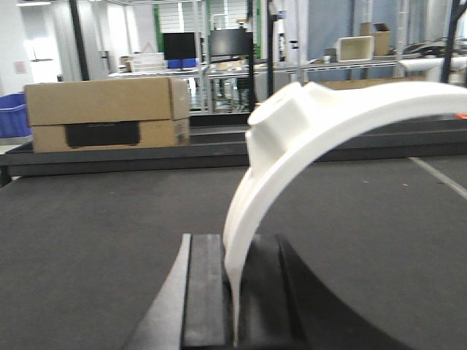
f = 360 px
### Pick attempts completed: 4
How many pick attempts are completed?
4 pick attempts have been completed.

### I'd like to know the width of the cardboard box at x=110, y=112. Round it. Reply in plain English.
The cardboard box at x=110, y=112 has a width of 22 cm.

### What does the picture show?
A curved white object stands out in front of a dark flat surface, with brown boxes, white posts and windows in the background.

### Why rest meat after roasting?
Resting lets the juices settle back through the meat, so less runs out when it's cut.

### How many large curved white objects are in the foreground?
Just one.

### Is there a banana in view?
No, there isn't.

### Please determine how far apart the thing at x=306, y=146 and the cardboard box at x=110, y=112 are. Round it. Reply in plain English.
The distance separating the thing at x=306, y=146 and the cardboard box at x=110, y=112 is roughly 115 cm.

